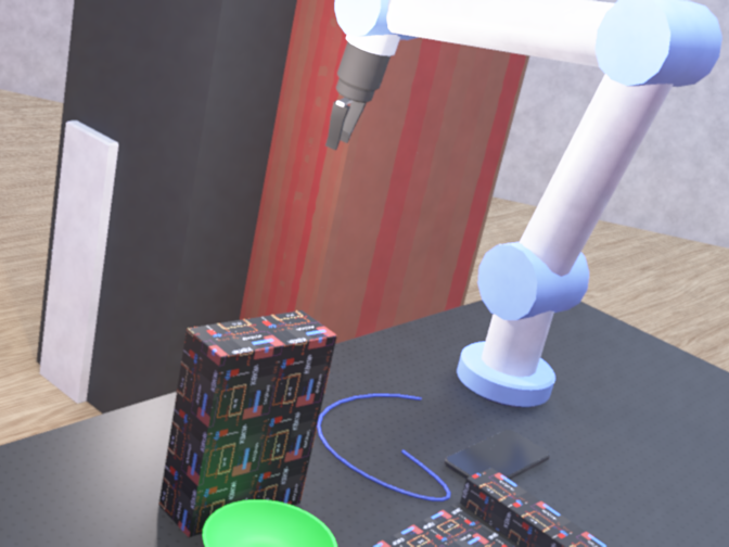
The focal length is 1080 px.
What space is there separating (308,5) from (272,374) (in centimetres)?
124.2

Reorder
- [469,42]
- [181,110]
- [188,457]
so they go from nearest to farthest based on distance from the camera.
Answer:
[188,457] → [469,42] → [181,110]

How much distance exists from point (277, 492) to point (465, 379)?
0.46m

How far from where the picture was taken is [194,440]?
108.1 cm

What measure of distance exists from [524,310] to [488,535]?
1.223ft

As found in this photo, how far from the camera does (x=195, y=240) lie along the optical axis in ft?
7.31

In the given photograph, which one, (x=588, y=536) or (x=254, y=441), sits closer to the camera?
(x=254, y=441)

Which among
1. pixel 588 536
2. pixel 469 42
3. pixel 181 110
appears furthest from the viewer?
pixel 181 110

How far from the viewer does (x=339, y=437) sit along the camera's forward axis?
1.36 m

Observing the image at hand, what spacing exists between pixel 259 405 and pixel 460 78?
1.40 metres

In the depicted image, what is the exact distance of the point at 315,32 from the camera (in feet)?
7.07

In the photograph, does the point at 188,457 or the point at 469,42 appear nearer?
the point at 188,457

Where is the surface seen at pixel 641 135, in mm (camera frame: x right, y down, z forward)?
(354, -177, 1381)

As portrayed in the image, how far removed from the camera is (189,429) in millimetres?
1086

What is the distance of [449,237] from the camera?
8.422 ft

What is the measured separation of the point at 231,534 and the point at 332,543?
0.11 metres

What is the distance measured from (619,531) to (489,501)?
175 millimetres

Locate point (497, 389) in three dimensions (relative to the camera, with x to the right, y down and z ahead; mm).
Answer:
(188, 163, 1524)

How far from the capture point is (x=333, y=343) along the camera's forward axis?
3.706ft

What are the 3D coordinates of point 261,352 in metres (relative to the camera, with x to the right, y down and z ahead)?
(-0.102, 0.078, 1.065)

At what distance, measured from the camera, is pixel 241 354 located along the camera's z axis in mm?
1047

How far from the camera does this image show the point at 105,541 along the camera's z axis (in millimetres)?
1077

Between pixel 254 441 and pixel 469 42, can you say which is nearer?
pixel 254 441
